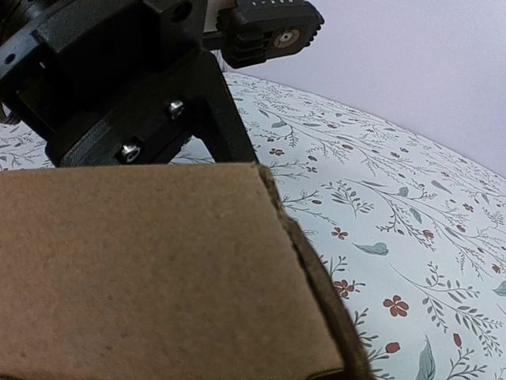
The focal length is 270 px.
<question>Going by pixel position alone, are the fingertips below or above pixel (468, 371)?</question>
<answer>Above</answer>
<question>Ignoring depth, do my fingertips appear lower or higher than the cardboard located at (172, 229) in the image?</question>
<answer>Lower</answer>
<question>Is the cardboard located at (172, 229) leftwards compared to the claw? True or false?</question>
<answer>True</answer>
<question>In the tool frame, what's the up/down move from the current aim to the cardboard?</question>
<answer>6.0 centimeters up</answer>
